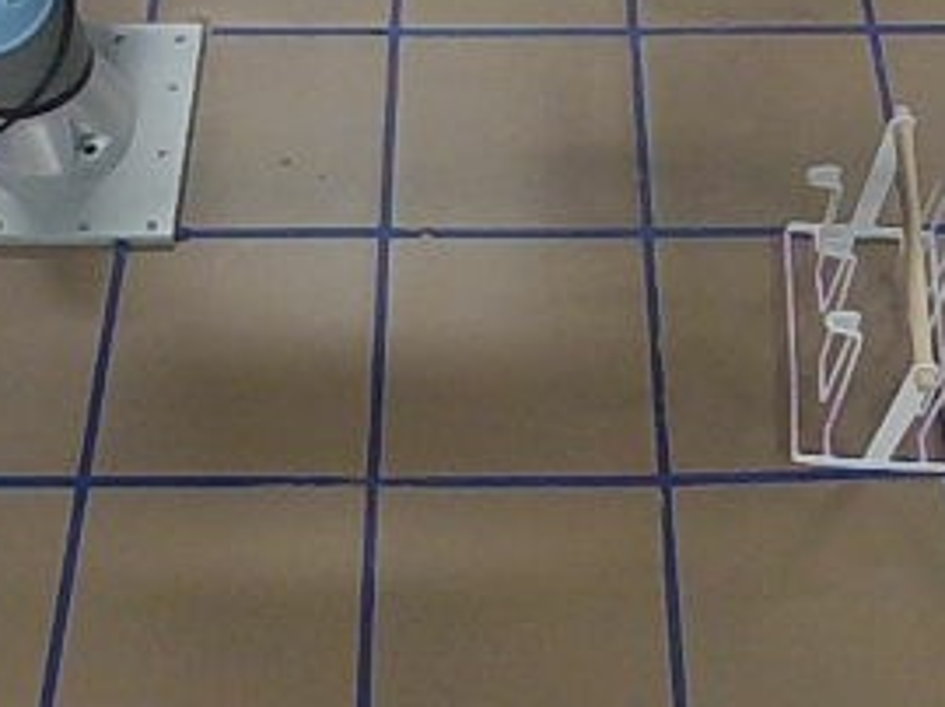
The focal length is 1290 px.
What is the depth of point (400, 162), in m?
1.22
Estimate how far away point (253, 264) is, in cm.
116.5
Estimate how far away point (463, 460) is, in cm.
106.9
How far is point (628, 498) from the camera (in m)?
1.05
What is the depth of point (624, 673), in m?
0.98
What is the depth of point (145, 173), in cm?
120.1
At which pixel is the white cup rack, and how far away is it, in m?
(876, 358), 1.107 m
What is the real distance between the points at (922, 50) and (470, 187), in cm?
47.2
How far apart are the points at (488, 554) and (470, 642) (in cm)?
7.1
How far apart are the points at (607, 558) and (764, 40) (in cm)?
55.9
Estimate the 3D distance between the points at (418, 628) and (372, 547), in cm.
7.5
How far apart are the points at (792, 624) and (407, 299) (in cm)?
42.5
